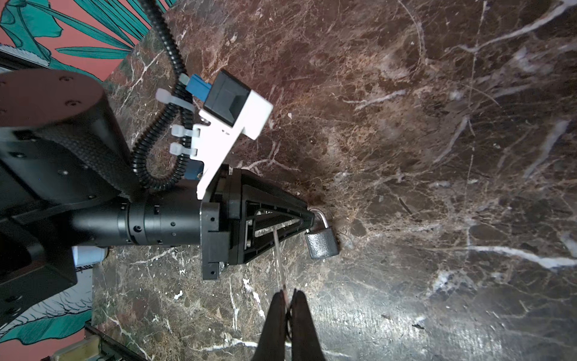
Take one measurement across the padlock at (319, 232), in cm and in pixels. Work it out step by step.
True size ≈ 3.1 cm
Opposite edges: (305, 237), (332, 229)
Size in the image = √((332 - 305)² + (237 - 229)²) = 28 px
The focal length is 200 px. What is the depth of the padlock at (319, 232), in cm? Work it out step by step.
Depth = focal length · true size / size in the image = 200 · 3.1 / 28 = 22.1 cm
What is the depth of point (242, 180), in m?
0.197
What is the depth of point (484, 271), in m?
0.159
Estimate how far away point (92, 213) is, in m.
0.151
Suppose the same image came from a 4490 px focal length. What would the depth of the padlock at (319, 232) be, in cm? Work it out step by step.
Depth = focal length · true size / size in the image = 4490 · 3.1 / 28 = 497.1 cm
